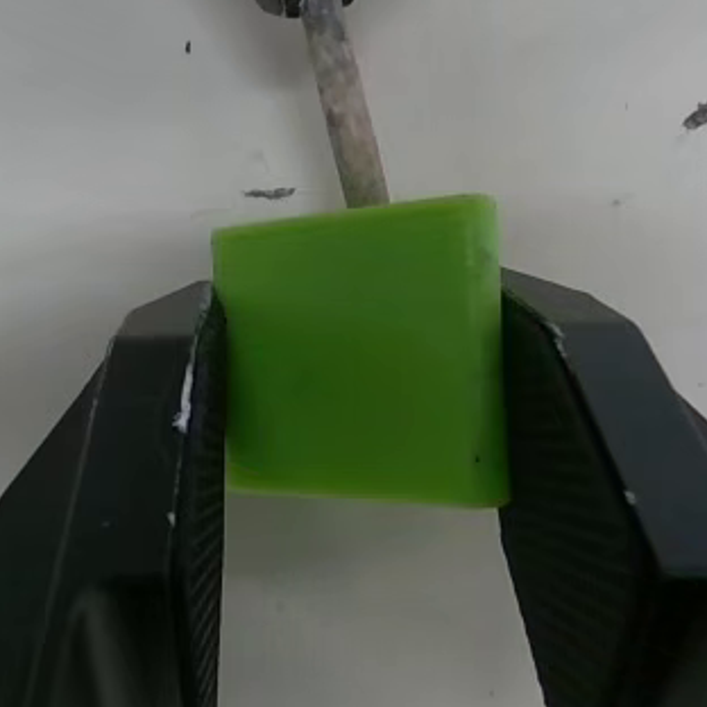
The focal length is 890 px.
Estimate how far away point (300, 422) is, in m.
0.088
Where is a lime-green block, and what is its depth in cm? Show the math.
Position in the image: (361, 313)
Opposite edges: (354, 211), (364, 496)
Size in pixels = √((364 − 354)² + (496 − 211)²) = 285 px
Real size ≈ 2.7 cm
Distance = focal length × real size ÷ size in pixels = 890 × 2.7 ÷ 285 = 8.4 cm
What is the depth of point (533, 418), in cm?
7.7
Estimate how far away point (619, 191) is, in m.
0.112
